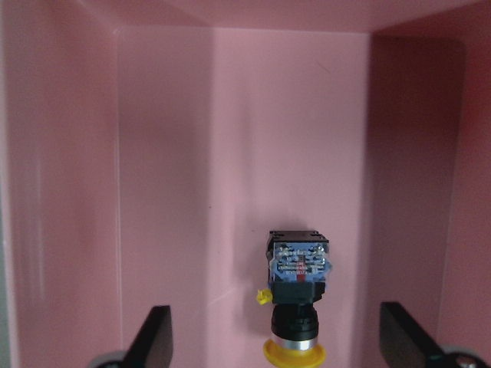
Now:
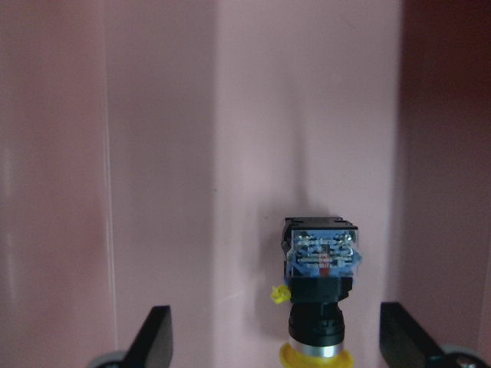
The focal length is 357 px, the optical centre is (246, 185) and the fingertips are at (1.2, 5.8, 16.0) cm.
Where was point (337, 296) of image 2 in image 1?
[312, 298]
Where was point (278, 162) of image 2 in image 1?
[264, 183]
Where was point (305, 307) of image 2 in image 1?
[285, 308]
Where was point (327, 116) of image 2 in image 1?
[305, 144]
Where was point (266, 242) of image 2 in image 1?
[252, 251]
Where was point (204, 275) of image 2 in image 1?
[199, 279]
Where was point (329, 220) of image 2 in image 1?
[306, 234]
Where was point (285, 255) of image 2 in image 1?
[269, 263]
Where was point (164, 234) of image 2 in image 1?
[165, 242]
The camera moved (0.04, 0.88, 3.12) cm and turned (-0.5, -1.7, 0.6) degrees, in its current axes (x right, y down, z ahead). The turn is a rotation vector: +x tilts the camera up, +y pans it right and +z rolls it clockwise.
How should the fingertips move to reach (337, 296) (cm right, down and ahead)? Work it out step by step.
Match in image 1: (312, 298)
Lens distortion: small, but the parallax is too slight for a reliable depth
Estimated depth ≈ 16.2 cm
Right of the camera = (x - centre x) · depth / focal length = (337 - 246) · 16.2 / 357 = 4.1 cm
Down from the camera = (y - centre y) · depth / focal length = (296 - 185) · 16.2 / 357 = 5.0 cm
From the fingertips = (right, down, depth) - fingertips = (4.1, 5.0, 16.2) - (1.2, 5.8, 16.0) = (2.9, -0.8, 0.2) cm
Would the fingertips close on that exact spot? maybe
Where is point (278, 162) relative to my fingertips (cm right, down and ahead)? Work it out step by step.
Match in image 1: (264, 183)
Lens distortion: small
Without the rotation = (264, 183) rotated by (0.5, 1.7, -0.6) degrees = (275, 180)
Disparity in y = 180 - 162 = 18 px
Pixels from centre = 180 - 185 = -5 px
Depth = (focal length · move down - pixels from centre · move ahead) / disparity = (357 · 0.88 - (-5) · 3.12) / 18 = (314.16 - (-15.6)) / 18 = 329.76 / 18 = 18.3 cm
Right of the camera = (x - centre x) · depth / focal length = (278 - 246) · 18.3 / 357 = 1.6 cm
Down from the camera = (y - centre y) · depth / focal length = (162 - 185) · 18.3 / 357 = -1.2 cm
From the fingertips = (right, down, depth) - fingertips = (1.6, -1.2, 18.3) - (1.2, 5.8, 16.0) = (0.4, -7.0, 2.3) cm
Would the fingertips close on that exact spot? no
